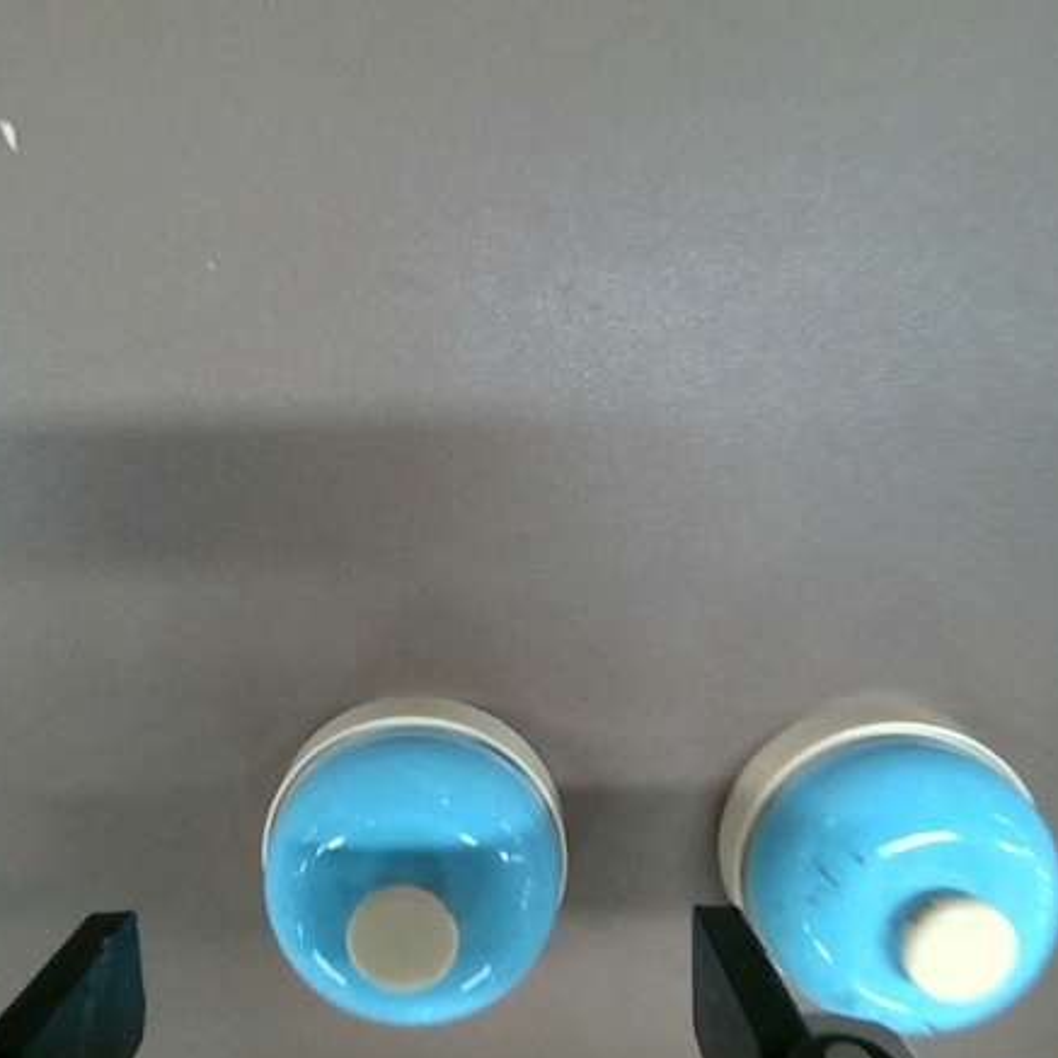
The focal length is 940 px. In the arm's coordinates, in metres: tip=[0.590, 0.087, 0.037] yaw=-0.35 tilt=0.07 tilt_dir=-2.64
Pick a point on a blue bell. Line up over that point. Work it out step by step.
Blue bell: at (412, 867)
Spot straight below the gripper: (416, 921)
Gap right in the image ~ -0.002 m
Gap up in the image ~ 0.008 m
Image right, in the arm's axes = (cos(yaw), sin(yaw)) = (cos(-0.35), sin(-0.35)) = (0.939, -0.343)
Image up, in the arm's axes = (-sin(yaw), cos(yaw)) = (0.343, 0.939)
Move = gap right * image right + gap up * image up = -0.002 * (0.939, -0.343) + 0.008 * (0.343, 0.939) = (0.001, 0.008) m
Target = tip + move = (0.590, 0.087) + (0.001, 0.008) = (0.591, 0.095) m
Length of the move = sqrt(0.001**2 + 0.008**2) = 0.008 m
Lined up before moving (within 0.02 m)? 0.008 < 0.02, so yes
